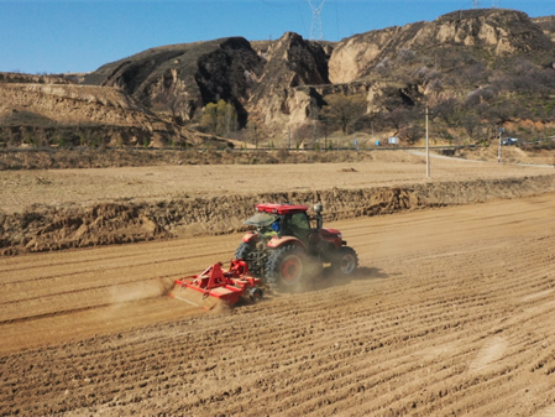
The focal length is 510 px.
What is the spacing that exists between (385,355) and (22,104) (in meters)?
58.5

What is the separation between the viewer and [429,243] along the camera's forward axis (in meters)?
16.8

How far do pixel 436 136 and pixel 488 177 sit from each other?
37.3 metres

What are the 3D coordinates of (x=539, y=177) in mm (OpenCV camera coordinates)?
(17640, -2081, 35144)

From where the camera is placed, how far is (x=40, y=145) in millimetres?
48830

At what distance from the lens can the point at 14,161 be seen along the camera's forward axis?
35.7 meters

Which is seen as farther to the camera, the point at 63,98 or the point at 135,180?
the point at 63,98

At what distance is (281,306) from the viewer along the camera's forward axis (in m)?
10.0

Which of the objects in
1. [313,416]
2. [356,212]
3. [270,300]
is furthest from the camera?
[356,212]

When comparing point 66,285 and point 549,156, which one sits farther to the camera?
point 549,156

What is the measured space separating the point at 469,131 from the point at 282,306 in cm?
6552

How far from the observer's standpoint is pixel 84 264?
13.3m

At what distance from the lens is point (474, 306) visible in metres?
10.2

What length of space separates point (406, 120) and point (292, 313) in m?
71.2

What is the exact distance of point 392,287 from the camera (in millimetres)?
11473

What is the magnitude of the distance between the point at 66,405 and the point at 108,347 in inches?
70.1

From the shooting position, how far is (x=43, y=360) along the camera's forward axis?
24.4 ft

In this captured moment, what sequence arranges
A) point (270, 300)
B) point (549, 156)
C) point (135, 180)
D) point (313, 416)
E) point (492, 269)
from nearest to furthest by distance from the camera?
1. point (313, 416)
2. point (270, 300)
3. point (492, 269)
4. point (135, 180)
5. point (549, 156)

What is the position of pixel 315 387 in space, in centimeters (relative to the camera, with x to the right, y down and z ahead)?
(50, 237, 680)

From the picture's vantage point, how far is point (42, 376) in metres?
6.92

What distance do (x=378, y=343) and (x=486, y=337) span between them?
1.89 metres

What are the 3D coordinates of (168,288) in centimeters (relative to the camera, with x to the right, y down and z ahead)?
(-237, 175, 1110)

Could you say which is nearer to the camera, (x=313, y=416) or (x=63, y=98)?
(x=313, y=416)
